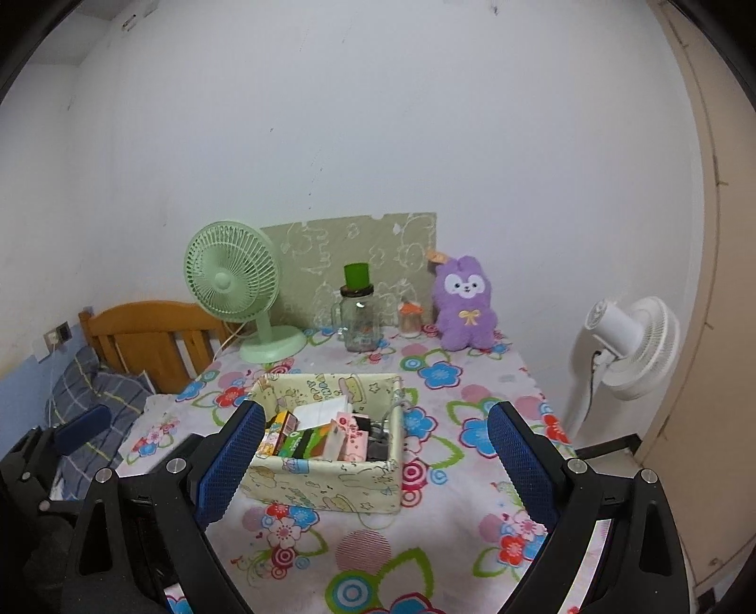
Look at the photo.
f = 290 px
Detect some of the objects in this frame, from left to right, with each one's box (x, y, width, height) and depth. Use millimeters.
wooden headboard: [79, 301, 150, 92]; 818 mm
green electric fan: [184, 221, 122, 143]; 488 mm
patterned fabric storage box: [240, 373, 166, 140]; 251 mm
yellow box: [270, 410, 28, 26]; 325 mm
glass jar: [331, 285, 50, 67]; 601 mm
pink box: [336, 412, 33, 50]; 310 mm
small jar with orange lid: [398, 301, 25, 37]; 639 mm
purple plush toy: [433, 256, 65, 95]; 605 mm

